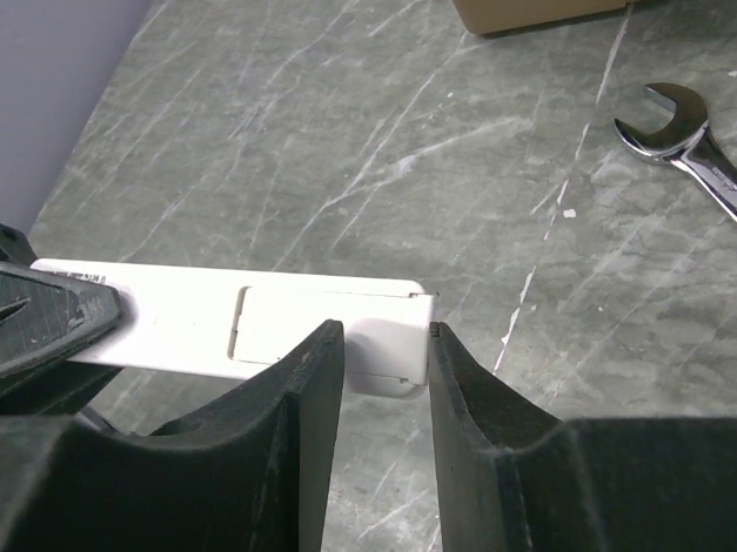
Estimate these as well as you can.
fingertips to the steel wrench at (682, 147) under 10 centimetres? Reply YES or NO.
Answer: NO
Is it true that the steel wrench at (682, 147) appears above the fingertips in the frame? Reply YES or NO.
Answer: YES
